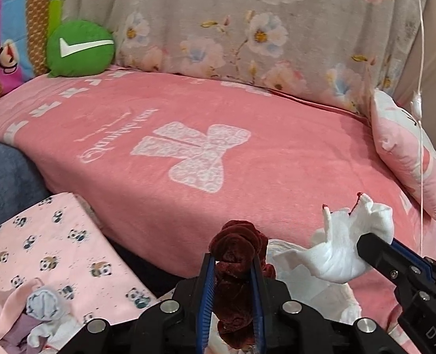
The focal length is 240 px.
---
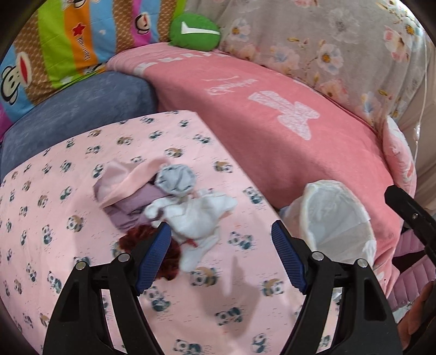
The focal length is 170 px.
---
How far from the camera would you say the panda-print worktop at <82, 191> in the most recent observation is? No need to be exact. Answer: 0.22 m
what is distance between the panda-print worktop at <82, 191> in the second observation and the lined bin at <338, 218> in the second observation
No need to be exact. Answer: 0.60 m
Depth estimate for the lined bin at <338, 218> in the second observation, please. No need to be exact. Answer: 0.38 m
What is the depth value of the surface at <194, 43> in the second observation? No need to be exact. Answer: 0.81 m
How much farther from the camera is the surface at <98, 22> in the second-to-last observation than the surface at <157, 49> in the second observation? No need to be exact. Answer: 0.24 m
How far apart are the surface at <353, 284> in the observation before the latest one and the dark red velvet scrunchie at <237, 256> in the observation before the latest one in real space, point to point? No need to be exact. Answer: 0.40 m
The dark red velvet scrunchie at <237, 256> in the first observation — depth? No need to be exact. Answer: 0.11 m
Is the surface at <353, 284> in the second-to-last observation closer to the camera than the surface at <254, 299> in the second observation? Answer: no
